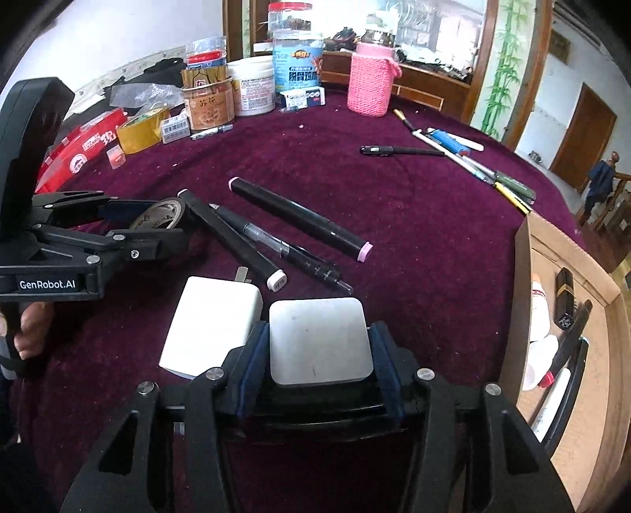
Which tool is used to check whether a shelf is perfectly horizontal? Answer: A spirit level
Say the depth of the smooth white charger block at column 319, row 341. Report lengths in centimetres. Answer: approx. 11.3 centimeters
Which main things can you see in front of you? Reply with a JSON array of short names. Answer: ["white rounded-square blocks", "black markers", "pens", "roll of tape", "plastic tubs", "pink container", "open cardboard box", "dark purple cloth"]
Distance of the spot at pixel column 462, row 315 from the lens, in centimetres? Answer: approx. 15.0 centimeters
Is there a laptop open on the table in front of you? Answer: No, there is no laptop on the table.
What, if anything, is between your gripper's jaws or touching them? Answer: A white rounded-square block
